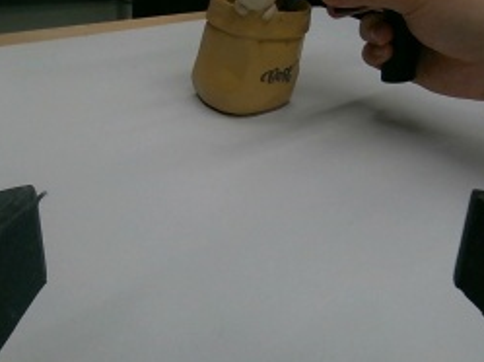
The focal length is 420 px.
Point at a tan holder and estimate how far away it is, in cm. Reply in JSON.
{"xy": [247, 63], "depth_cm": 29.8}
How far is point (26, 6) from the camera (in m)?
1.581
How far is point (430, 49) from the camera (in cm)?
29.7
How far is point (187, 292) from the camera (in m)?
0.184
